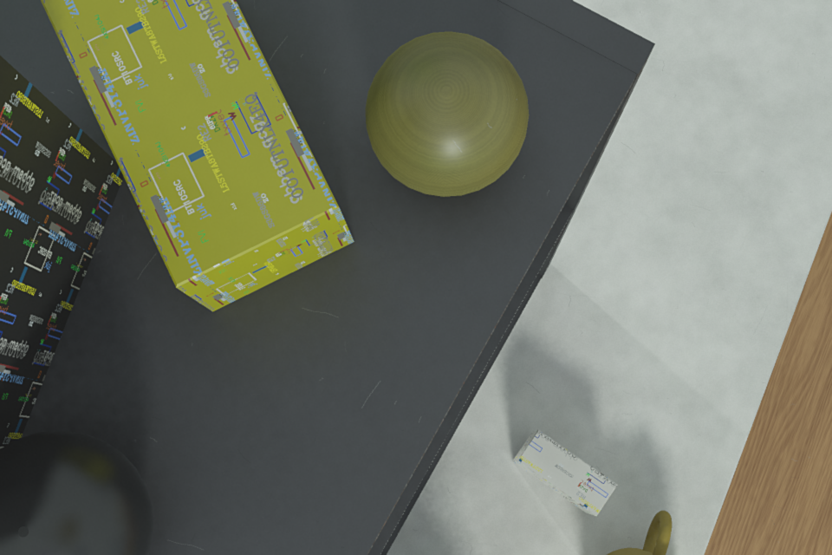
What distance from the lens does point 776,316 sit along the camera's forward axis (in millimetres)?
1109

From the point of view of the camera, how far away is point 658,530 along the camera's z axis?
3.454ft

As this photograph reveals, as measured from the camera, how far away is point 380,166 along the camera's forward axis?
0.537 metres

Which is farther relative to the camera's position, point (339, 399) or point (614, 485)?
point (614, 485)

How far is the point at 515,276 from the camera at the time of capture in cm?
52.8

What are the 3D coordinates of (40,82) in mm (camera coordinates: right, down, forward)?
(-165, -86, 547)

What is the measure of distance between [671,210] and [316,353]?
2.185 feet

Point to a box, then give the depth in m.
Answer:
[564,473], 1.010 m

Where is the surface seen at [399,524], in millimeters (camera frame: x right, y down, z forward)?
(-15, 213, 1075)

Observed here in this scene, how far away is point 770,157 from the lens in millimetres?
1131

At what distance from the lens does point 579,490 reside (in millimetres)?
1007

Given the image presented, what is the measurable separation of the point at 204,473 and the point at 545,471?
53.3 cm

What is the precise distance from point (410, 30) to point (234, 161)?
0.403 ft

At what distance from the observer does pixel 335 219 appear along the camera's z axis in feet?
1.568

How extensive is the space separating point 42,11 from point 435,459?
2.051ft

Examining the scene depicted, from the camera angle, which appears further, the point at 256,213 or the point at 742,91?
the point at 742,91

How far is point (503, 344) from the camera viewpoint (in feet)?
3.597

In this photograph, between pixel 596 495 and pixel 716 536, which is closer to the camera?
pixel 596 495
